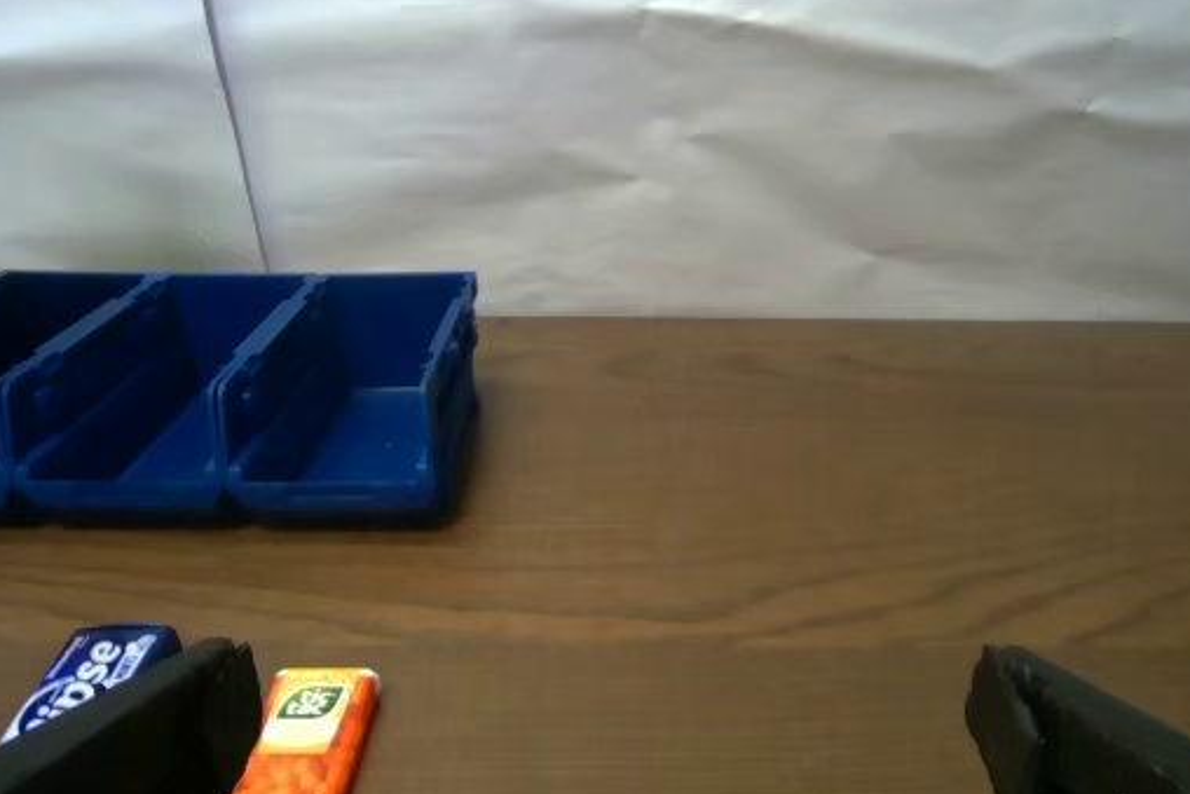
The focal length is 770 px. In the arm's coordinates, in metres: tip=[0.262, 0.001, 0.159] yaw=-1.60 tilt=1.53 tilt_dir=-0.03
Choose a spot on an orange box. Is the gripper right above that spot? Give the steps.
Orange box: at (310, 734)
Spot straight below the gripper: below the image
Gap right in the image ≈ -0.110 m
Gap up in the image ≈ 0.099 m
Image right, in the arm's axes = (cos(yaw), sin(yaw)) = (cos(-1.60), sin(-1.60)) = (-0.029, -1.000)
Image up, in the arm's axes = (-sin(yaw), cos(yaw)) = (1.000, -0.029)
Move = gap right × image right + gap up × image up = -0.110 × (-0.029, -1.000) + 0.099 × (1.000, -0.029) = (0.102, 0.107) m
New position = tip + move = (0.262, 0.001) + (0.102, 0.107) = (0.364, 0.108) m
Length of the move = √(0.102² + 0.107²) = 0.148 m
Lined up (within 0.02 m)? 0.148 ≥ 0.02, so no
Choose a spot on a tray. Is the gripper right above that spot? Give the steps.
Tray: at (345, 490)
Spot straight below the gripper: below the image
Gap right in the image ≈ -0.136 m
Gap up in the image ≈ 0.221 m
Image right, in the arm's axes = (cos(yaw), sin(yaw)) = (cos(-1.60), sin(-1.60)) = (-0.029, -1.000)
Image up, in the arm's axes = (-sin(yaw), cos(yaw)) = (1.000, -0.029)
Move = gap right × image right + gap up × image up = -0.136 × (-0.029, -1.000) + 0.221 × (1.000, -0.029) = (0.225, 0.130) m
New position = tip + move = (0.262, 0.001) + (0.225, 0.130) = (0.487, 0.131) m
Length of the move = √(0.225² + 0.130²) = 0.260 m
Lined up (within 0.02 m)? 0.260 ≥ 0.02, so no
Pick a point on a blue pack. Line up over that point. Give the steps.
Blue pack: at (87, 673)
Spot straight below the gripper: below the image
Gap right in the image ≈ -0.195 m
Gap up in the image ≈ 0.115 m
Image right, in the arm's axes = (cos(yaw), sin(yaw)) = (cos(-1.60), sin(-1.60)) = (-0.029, -1.000)
Image up, in the arm's axes = (-sin(yaw), cos(yaw)) = (1.000, -0.029)
Move = gap right × image right + gap up × image up = -0.195 × (-0.029, -1.000) + 0.115 × (1.000, -0.029) = (0.121, 0.192) m
New position = tip + move = (0.262, 0.001) + (0.121, 0.192) = (0.383, 0.193) m
Length of the move = √(0.121² + 0.192²) = 0.227 m
Lined up before the move (within 0.02 m)? 0.227 ≥ 0.02, so no
